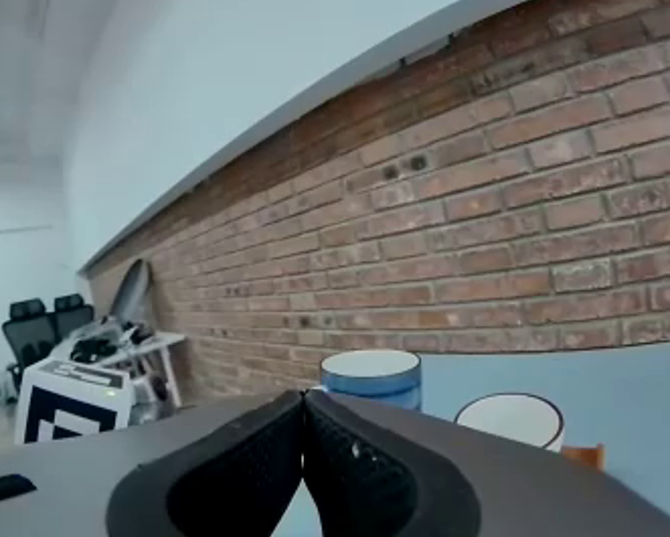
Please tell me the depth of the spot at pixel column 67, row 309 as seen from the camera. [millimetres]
2521 millimetres.
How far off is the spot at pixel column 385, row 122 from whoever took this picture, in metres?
The camera is 0.664 metres from the spot at pixel column 385, row 122.
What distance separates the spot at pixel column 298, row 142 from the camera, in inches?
The camera is 32.5 inches from the spot at pixel column 298, row 142.
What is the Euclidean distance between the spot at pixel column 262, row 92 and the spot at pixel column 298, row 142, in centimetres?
approx 18.0 centimetres
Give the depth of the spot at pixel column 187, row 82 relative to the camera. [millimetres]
Approximately 896 millimetres.
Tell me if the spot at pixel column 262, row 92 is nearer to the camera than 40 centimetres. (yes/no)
No
